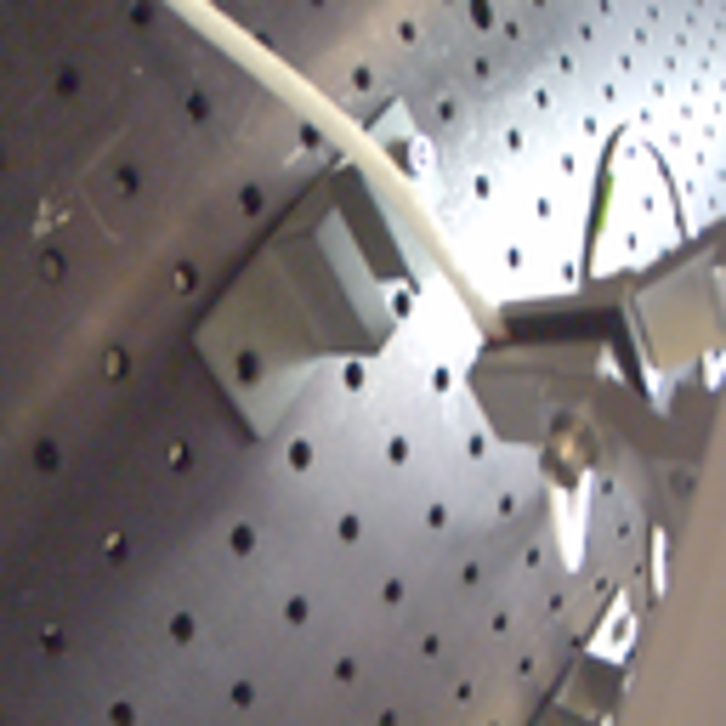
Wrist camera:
* **nearer item, the surface at column 535, row 462 vs the surface at column 82, row 689:** the surface at column 82, row 689
* **depth at the surface at column 609, row 621:** 0.26 metres
* **distance from the surface at column 535, row 462 to the surface at column 609, row 621:** 0.09 metres
* **viewer distance to the surface at column 439, row 621:** 0.20 metres
* **the surface at column 297, row 456 vs the surface at column 621, row 87 nearer:** the surface at column 297, row 456
